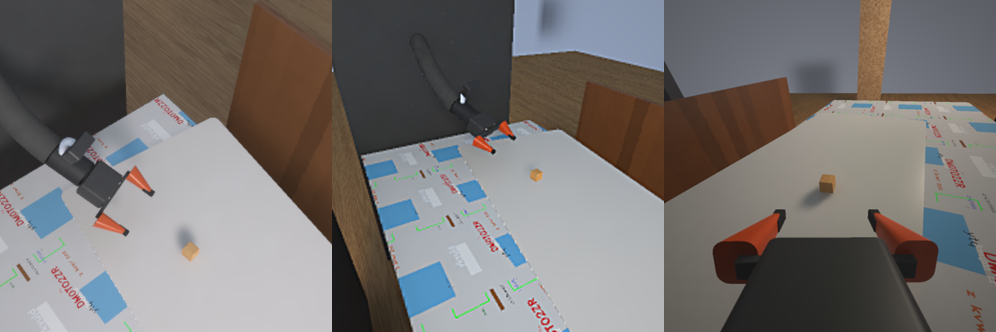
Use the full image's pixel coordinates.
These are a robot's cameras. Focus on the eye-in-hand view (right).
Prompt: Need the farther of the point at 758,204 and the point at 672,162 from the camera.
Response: the point at 672,162

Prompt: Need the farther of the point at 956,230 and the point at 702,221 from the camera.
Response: the point at 702,221

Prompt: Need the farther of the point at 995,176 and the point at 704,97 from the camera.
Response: the point at 704,97

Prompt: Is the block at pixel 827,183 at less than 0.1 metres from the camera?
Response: no

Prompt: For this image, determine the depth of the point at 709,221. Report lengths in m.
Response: approx. 0.235 metres

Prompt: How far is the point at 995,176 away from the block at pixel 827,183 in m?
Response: approx. 0.299 metres

